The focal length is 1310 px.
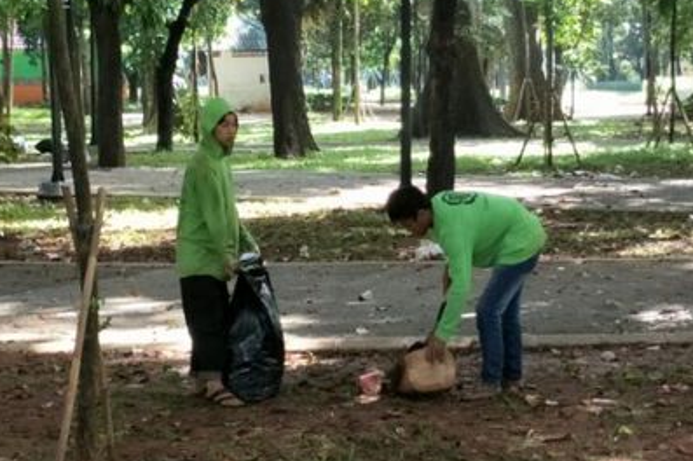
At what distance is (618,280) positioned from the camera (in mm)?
10246

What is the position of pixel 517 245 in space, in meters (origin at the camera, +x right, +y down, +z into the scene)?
(0.84, 0.07, 6.42)

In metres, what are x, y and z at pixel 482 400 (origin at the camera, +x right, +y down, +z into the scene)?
(0.70, 0.87, 6.66)

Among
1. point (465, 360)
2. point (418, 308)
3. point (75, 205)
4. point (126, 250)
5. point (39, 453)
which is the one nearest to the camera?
point (75, 205)

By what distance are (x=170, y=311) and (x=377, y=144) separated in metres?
22.1

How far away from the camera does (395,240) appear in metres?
12.8

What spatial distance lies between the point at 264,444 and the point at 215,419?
20.7 inches

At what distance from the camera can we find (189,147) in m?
30.9

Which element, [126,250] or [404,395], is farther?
[126,250]

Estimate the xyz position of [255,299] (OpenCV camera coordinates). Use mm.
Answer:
(-456, 349, 6650)

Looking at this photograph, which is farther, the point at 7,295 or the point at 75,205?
the point at 7,295

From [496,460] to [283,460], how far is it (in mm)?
927

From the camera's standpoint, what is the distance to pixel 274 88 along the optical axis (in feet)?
80.6

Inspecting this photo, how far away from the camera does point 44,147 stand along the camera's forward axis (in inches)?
940

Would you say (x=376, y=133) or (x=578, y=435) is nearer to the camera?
(x=578, y=435)

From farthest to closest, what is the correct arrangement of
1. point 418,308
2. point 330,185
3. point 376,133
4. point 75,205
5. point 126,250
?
point 376,133, point 330,185, point 126,250, point 418,308, point 75,205

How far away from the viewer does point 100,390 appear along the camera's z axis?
5.13 metres

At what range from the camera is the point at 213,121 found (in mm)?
6487

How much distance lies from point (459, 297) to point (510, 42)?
3543cm

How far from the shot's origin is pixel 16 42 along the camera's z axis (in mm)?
78142

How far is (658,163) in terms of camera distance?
22.3 meters

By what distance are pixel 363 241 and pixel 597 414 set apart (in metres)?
6.45

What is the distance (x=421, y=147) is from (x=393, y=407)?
76.9 ft
